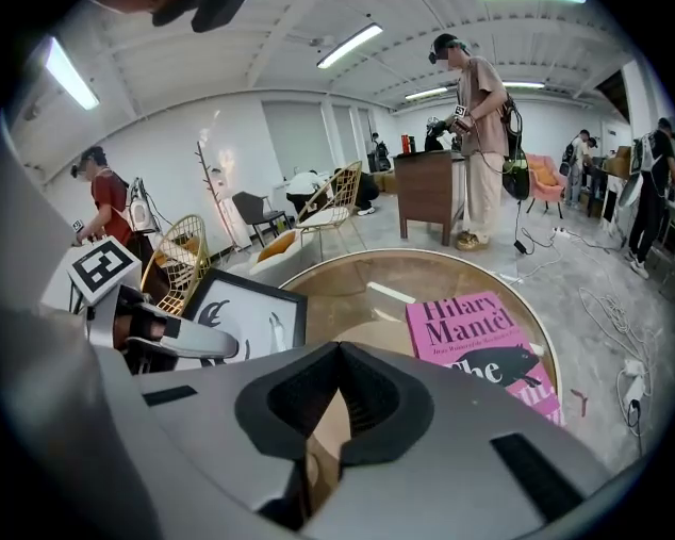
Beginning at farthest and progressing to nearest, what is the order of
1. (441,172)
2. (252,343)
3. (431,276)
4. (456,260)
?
(441,172) > (431,276) > (456,260) > (252,343)

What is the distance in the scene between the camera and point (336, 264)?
0.500 metres

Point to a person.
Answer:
(481,115)

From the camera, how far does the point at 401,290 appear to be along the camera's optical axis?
474 millimetres

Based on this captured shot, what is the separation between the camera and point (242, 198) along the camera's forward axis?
5.116 ft

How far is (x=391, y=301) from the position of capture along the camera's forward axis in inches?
19.98

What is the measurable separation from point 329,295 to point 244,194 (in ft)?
5.503

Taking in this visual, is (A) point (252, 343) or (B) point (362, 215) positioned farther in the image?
(B) point (362, 215)

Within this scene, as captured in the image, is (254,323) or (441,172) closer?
(254,323)

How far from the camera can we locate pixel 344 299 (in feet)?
1.747

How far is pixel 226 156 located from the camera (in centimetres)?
199.1

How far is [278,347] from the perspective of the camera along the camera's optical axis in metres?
0.176

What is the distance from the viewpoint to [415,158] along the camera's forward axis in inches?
38.25

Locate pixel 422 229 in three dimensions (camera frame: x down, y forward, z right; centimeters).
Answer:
(-41.4, 152.4, 87.5)

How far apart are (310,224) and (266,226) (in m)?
2.496

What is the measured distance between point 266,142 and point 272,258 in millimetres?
2804

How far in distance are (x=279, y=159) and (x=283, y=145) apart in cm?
32.0

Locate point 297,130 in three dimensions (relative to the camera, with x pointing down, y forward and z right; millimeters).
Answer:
(-2908, 2667, -838)
